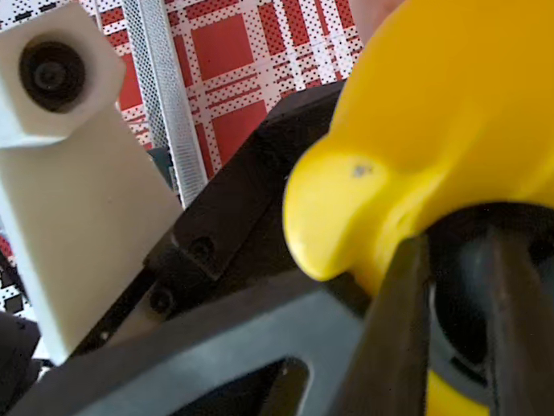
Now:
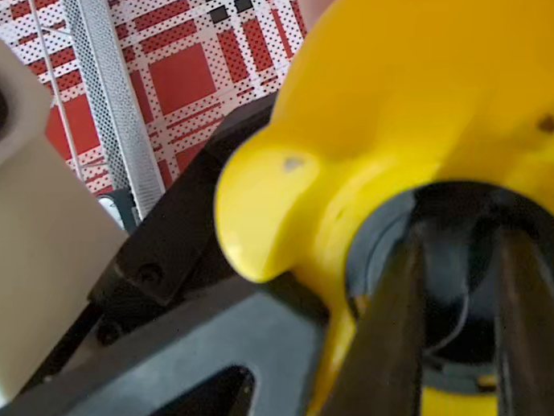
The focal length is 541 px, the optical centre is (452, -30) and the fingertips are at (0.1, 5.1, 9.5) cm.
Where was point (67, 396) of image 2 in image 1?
[135, 363]
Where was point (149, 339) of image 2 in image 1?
[212, 320]
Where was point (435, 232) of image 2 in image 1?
[491, 250]
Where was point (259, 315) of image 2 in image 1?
[318, 312]
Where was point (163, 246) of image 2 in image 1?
[215, 221]
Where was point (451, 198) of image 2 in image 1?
[510, 218]
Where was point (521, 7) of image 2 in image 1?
out of view
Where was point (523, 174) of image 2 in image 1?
out of view
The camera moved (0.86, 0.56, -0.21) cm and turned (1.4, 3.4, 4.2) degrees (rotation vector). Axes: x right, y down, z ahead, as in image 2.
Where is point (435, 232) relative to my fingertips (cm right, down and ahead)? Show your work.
In image 1: (491, 250)
Lens distortion: small
With the camera's turn undone = (491, 250) rotated by (-1.4, -3.4, -4.2) degrees = (480, 263)
Disparity in x = 480 − 435 = 45 px
Pixels from centre = 480 − 452 = 28 px
Depth = (focal length × move right − pixels from centre × move ahead) ÷ disparity = (541 × 0.86 − 28 × (-0.21)) ÷ 45 = (465.26 − (-5.88)) ÷ 45 = 471.14 ÷ 45 = 10.5 cm
Right of the camera ≈ -0.3 cm
Down from the camera ≈ 4.7 cm
Offset = (right, down, depth) − fingertips = (-0.3, 4.7, 10.5) − (0.1, 5.1, 9.5) = (-0.4, -0.4, 1.0) cm
Would closing now pinch that exact spot? maybe
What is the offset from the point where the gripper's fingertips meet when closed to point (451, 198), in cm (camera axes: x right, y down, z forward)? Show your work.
In image 1: (510, 218)
Lens distortion: small
With the camera's turn undone = (510, 218) rotated by (-1.4, -3.4, -4.2) degrees = (497, 229)
Disparity in x = 497 − 451 = 46 px
Pixels from centre = 497 − 452 = 45 px
Depth = (focal length × move right − pixels from centre × move ahead) ÷ disparity = (541 × 0.86 − 45 × (-0.21)) ÷ 46 = (465.26 − (-9.45)) ÷ 46 = 474.71 ÷ 46 = 10.3 cm
Right of the camera ≈ 0.0 cm
Down from the camera ≈ 4.0 cm
Offset = (right, down, depth) − fingertips = (0.0, 4.0, 10.3) − (0.1, 5.1, 9.5) = (-0.1, -1.1, 0.8) cm
Would closing now pinch that exact spot? maybe
